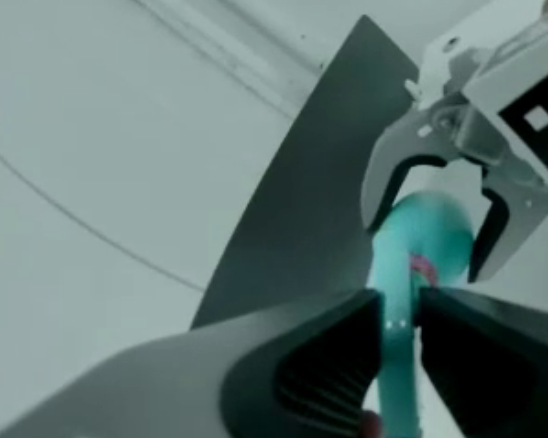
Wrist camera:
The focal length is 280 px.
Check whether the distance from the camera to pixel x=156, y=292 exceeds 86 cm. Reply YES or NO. NO.
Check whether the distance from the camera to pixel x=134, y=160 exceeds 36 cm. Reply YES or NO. YES.
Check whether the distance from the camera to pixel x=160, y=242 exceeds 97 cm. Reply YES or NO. NO.
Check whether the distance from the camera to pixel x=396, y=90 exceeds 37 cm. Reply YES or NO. YES.
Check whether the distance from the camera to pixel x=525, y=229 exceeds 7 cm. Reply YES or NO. YES.
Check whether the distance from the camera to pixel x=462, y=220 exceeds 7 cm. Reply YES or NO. YES.
